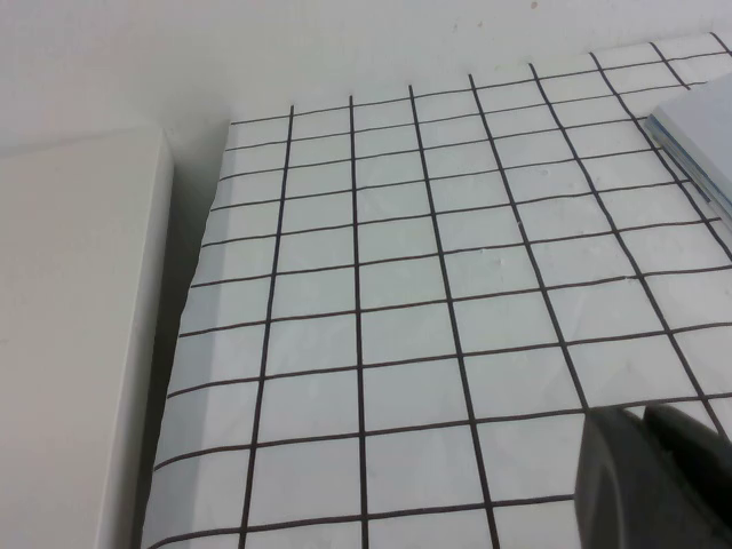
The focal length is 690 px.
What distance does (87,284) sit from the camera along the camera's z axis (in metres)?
0.45

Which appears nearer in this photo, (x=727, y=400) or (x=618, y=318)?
(x=727, y=400)

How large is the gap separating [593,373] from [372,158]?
0.25m

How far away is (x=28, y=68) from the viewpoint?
22.08 inches

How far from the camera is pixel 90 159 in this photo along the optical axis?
58.3 centimetres

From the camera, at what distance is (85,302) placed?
43.5 centimetres

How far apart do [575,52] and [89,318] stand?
0.43m

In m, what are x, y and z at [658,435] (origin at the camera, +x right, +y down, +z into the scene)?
(0.042, 0.021, 0.098)

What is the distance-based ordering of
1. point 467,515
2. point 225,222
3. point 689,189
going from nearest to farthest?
1. point 467,515
2. point 689,189
3. point 225,222

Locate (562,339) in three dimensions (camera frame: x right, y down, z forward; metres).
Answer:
(0.101, 0.028, 0.349)

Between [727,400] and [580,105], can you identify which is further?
[580,105]

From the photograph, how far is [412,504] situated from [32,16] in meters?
0.47

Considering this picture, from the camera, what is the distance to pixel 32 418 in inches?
14.36

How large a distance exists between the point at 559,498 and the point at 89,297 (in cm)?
30.6

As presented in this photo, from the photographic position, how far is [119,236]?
1.604 feet

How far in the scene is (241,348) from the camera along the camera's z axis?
0.38 m

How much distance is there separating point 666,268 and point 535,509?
0.547 feet

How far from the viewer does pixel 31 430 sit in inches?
14.11

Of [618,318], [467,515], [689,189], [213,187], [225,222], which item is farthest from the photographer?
[213,187]

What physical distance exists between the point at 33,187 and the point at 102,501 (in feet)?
1.10

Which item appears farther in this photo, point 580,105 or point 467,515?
point 580,105

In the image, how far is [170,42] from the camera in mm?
554

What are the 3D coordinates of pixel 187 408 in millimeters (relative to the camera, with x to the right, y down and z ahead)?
(-89, 64, 354)
